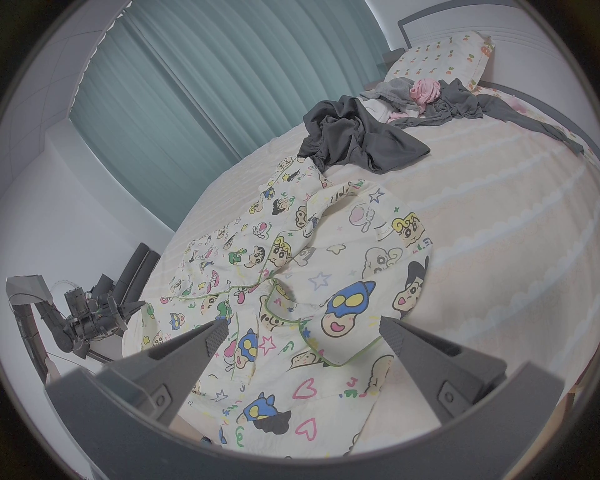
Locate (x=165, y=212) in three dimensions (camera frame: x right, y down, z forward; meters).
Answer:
(-1.901, -0.395, 1.859)

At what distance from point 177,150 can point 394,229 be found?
200.8 cm

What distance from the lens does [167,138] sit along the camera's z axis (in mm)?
1186

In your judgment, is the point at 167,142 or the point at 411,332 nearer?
the point at 411,332

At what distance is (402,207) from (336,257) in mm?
101

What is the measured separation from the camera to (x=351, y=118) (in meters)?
0.28

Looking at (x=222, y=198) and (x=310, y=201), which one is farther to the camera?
(x=222, y=198)

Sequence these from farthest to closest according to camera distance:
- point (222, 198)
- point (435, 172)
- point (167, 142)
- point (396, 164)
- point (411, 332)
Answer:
point (167, 142), point (222, 198), point (396, 164), point (435, 172), point (411, 332)

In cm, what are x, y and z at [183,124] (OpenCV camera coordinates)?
(-109.5, -109.0, 111.7)

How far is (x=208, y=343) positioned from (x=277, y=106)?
1.57m

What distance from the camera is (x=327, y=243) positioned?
0.714 ft

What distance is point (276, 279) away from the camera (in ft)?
0.72

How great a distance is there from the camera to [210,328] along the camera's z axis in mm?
72

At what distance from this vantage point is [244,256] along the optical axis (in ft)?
0.94

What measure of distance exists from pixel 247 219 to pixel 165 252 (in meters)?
0.79

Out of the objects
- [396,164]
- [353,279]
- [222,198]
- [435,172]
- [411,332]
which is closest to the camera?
[411,332]

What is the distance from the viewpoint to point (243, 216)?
15.28 inches

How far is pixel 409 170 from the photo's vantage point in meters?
0.22

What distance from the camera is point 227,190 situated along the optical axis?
765 millimetres

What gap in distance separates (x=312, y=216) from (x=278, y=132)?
1390 millimetres

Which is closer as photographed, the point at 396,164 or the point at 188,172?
the point at 396,164

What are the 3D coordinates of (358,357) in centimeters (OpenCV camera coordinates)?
(4.9, 9.9, 11.2)

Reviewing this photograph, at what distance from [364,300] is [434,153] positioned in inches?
11.55
